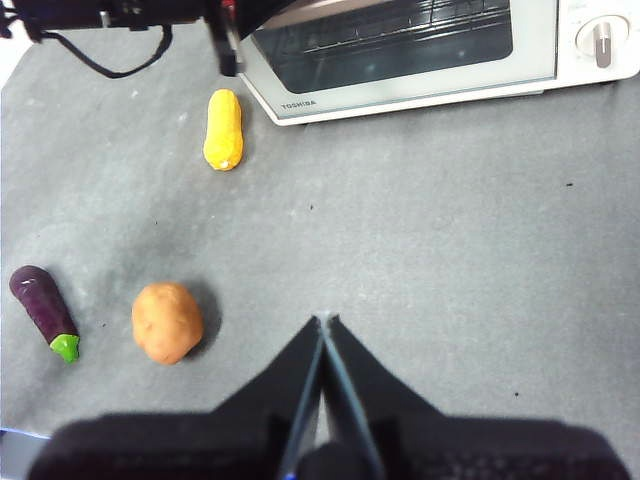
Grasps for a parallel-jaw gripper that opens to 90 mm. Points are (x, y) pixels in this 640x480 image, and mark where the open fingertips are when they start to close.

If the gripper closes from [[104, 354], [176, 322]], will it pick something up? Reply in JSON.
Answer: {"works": false, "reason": "finger_hits_object"}

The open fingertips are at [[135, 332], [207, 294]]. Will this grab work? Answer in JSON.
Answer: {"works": true}

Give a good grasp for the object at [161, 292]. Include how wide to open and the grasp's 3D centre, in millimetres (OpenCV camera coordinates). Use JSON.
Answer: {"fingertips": [[138, 351], [209, 316]], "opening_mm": 83, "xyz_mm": [-153, 95, 449]}

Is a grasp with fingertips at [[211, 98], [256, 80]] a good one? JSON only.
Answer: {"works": false, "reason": "misses"}

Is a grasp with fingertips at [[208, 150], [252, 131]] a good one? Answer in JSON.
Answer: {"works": true}

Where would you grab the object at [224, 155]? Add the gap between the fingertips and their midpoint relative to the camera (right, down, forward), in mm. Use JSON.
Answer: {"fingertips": [[201, 163], [257, 147]], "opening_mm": 80, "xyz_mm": [-123, -103, 561]}

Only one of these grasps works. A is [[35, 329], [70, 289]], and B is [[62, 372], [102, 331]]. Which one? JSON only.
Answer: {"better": "A", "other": "slips"}

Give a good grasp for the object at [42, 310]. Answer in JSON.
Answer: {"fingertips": [[28, 329], [73, 283]]}

